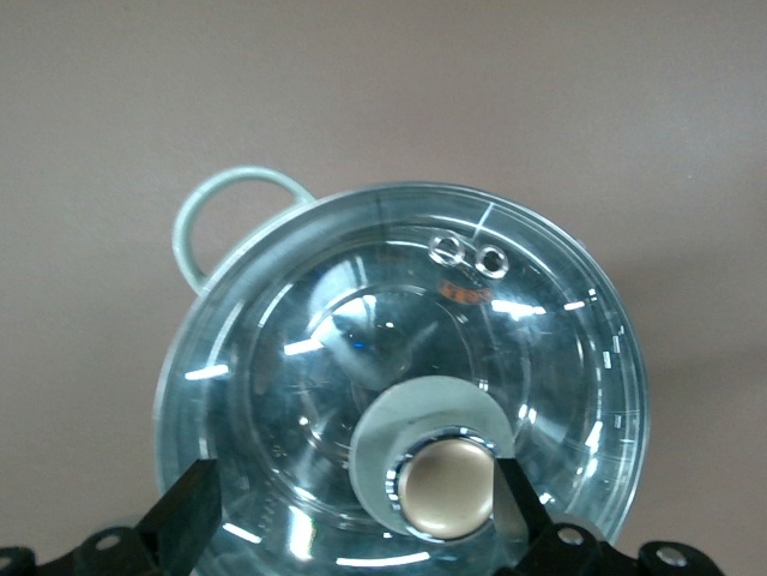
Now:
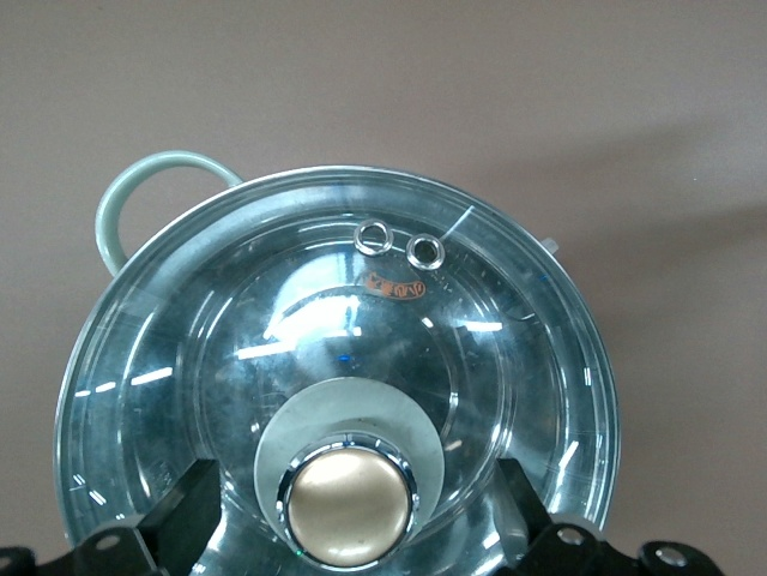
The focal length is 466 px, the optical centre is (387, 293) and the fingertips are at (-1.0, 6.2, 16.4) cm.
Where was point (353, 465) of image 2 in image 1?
[455, 451]
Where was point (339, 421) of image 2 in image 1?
[426, 415]
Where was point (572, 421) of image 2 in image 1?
[604, 404]
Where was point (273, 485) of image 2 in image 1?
[377, 474]
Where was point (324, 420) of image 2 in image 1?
[412, 415]
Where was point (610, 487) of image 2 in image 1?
[640, 463]
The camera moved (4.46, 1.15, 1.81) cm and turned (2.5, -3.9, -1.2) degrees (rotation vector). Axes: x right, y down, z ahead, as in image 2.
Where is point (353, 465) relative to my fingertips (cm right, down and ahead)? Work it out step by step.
Match in image 1: (455, 451)
Lens distortion: small
With the camera's turn undone = (455, 451) rotated by (-2.5, 3.9, 1.2) degrees = (485, 478)
Parallax in x = 485 - 353 = 132 px
Pixels from centre = 485 - 387 = 98 px
Depth = (focal length × move right - pixels from centre × move ahead) / parallax = (466 × 4.46 - 98 × 1.81) / 132 = (2078.36 - 177.38) / 132 = 1900.98 / 132 = 14.4 cm
Right of the camera = (x - centre x) × depth / focal length = (353 - 387) × 14.4 / 466 = -1.1 cm
Down from the camera = (y - centre y) × depth / focal length = (465 - 293) × 14.4 / 466 = 5.3 cm
From the fingertips = (right, down, depth) - fingertips = (-1.1, 5.3, 14.4) - (-1.0, 6.2, 16.4) = (-0.1, -0.9, -2.0) cm
Would closing now pinch that exact spot? maybe
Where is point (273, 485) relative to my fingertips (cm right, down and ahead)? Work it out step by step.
Match in image 1: (377, 474)
Lens distortion: small
With the camera's turn undone = (377, 474) rotated by (-2.5, 3.9, 1.2) degrees = (405, 498)
Parallax in x = 405 - 273 = 132 px
Pixels from centre = 405 - 387 = 18 px
Depth = (focal length × move right - pixels from centre × move ahead) / parallax = (466 × 4.46 - 18 × 1.81) / 132 = (2078.36 - 32.58) / 132 = 2045.78 / 132 = 15.5 cm
Right of the camera = (x - centre x) × depth / focal length = (273 - 387) × 15.5 / 466 = -3.8 cm
Down from the camera = (y - centre y) × depth / focal length = (485 - 293) × 15.5 / 466 = 6.4 cm
From the fingertips = (right, down, depth) - fingertips = (-3.8, 6.4, 15.5) - (-1.0, 6.2, 16.4) = (-2.8, 0.2, -0.9) cm
Would closing now pinch that exact spot? maybe
